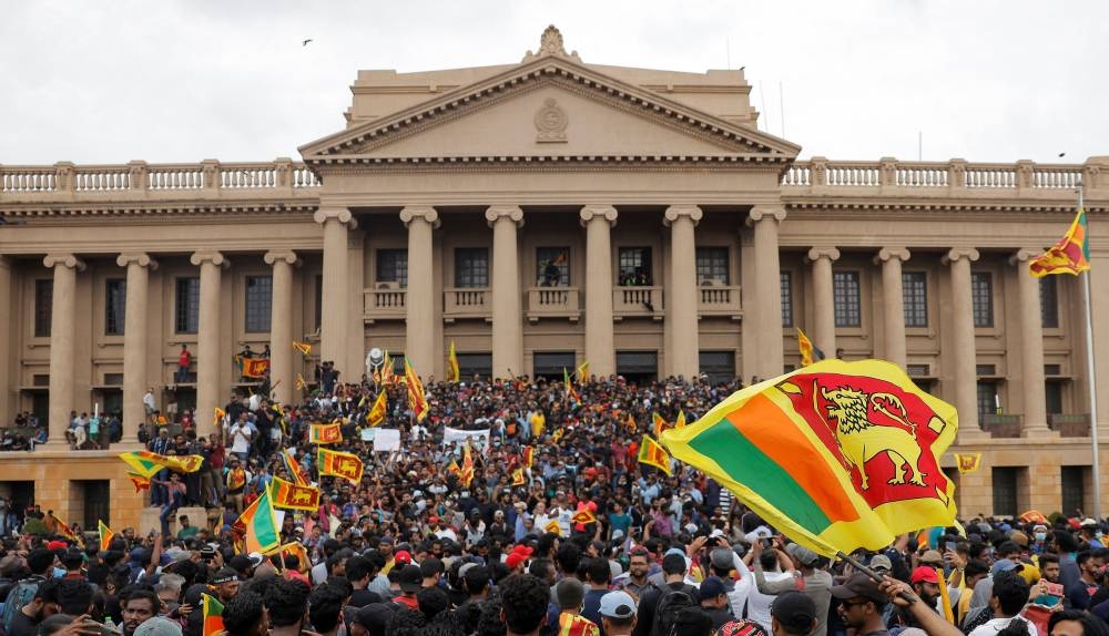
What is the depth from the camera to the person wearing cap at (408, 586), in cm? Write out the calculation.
Edge pixels: (412, 564), (406, 608)
Actual span across the view ≈ 37.0 cm
Span in the image = √((412 - 406)² + (608 - 564)²) = 44 px
Focal length ≈ 1170 px
Distance = focal length × actual span / span in the image = 1170 × 37.0 / 44 = 983.9 cm
